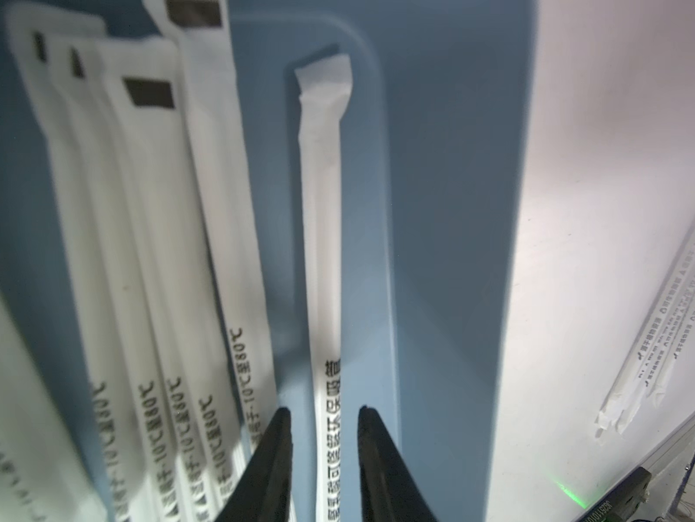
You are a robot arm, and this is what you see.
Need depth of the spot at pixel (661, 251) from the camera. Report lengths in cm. Approximately 20.7cm
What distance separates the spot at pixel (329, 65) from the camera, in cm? Approximately 7.2cm
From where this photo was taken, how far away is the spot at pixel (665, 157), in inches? Approximately 6.7in
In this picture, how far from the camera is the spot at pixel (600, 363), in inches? Approximately 8.7in
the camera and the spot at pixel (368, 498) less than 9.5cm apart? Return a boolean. True
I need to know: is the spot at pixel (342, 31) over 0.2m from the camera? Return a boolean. False
